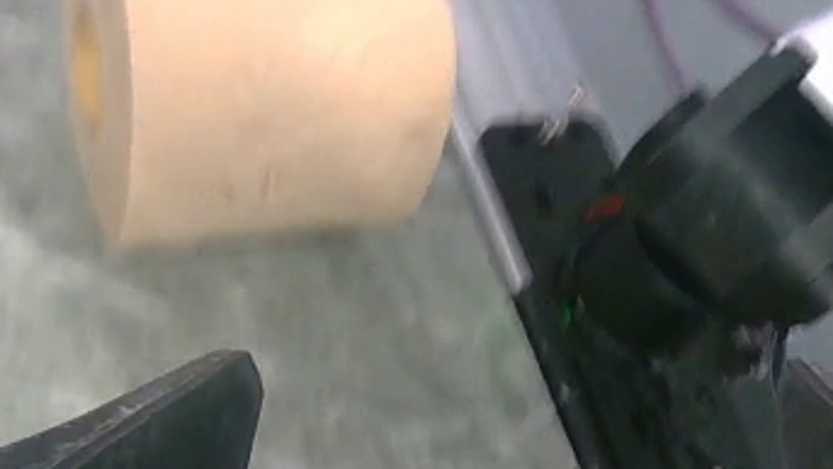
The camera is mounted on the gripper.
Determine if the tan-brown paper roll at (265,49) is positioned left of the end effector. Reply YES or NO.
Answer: YES
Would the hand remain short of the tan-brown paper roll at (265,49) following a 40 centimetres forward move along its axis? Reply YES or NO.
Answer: NO
